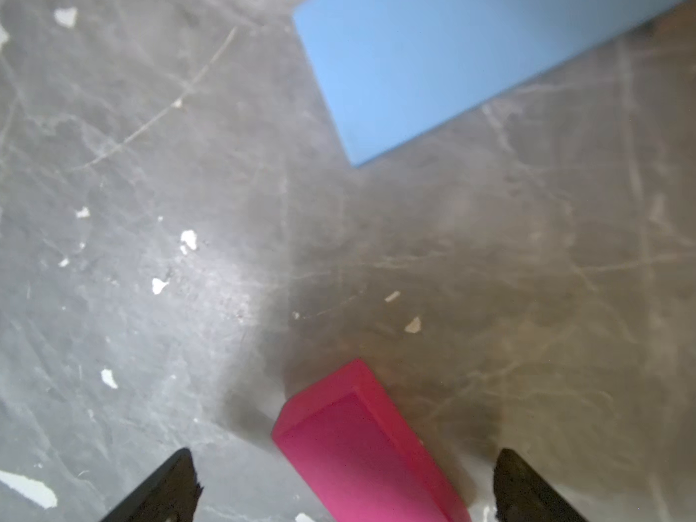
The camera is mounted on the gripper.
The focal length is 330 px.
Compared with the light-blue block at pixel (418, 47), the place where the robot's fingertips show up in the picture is lower.
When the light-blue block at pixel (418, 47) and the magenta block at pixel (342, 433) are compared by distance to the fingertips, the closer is the magenta block.
